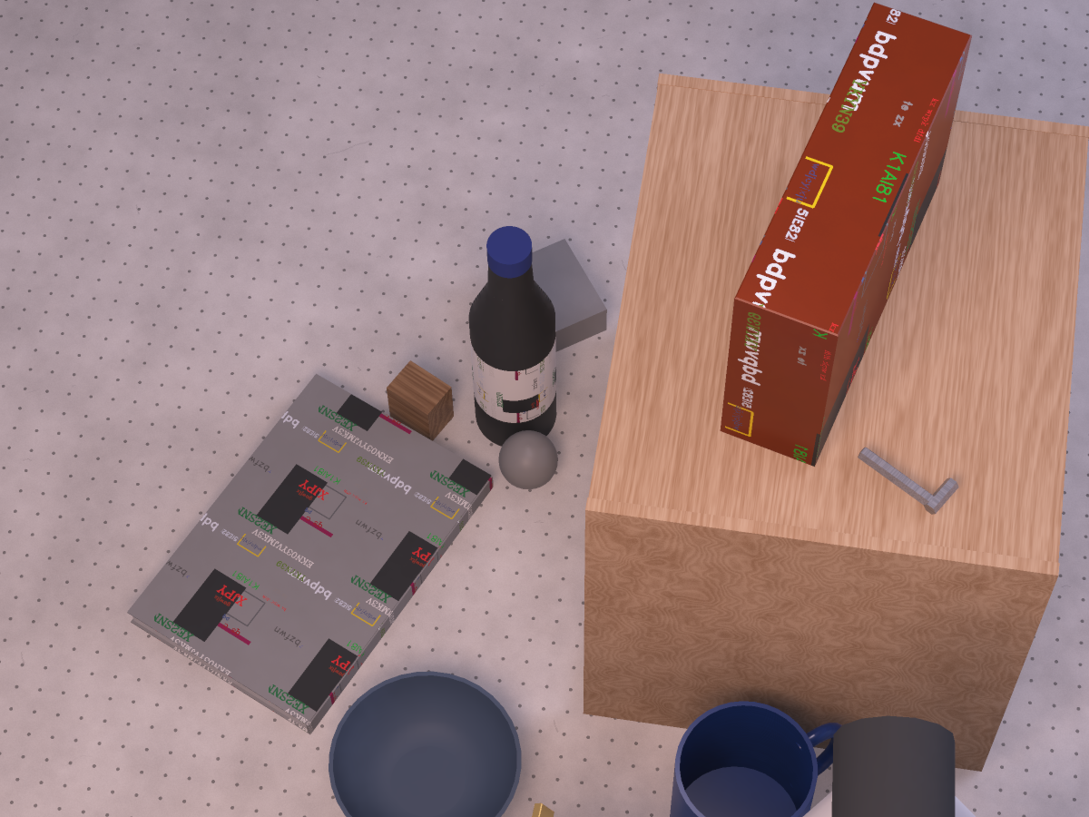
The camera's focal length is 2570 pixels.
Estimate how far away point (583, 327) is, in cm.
191.1
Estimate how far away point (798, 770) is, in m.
1.70
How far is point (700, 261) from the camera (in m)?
1.59
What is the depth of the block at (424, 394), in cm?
198.4
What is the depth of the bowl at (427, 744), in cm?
173.6
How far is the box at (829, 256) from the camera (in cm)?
148.7
